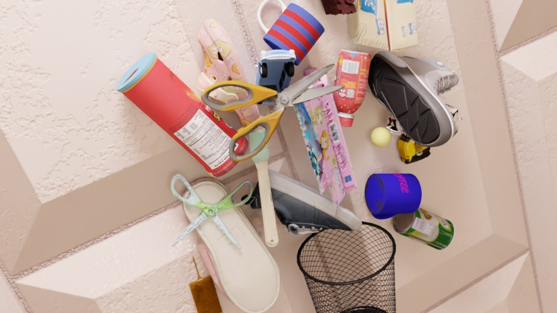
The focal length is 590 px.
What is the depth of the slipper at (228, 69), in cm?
96.3
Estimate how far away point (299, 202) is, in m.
1.04
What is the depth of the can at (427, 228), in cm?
123.2
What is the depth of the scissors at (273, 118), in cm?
92.7
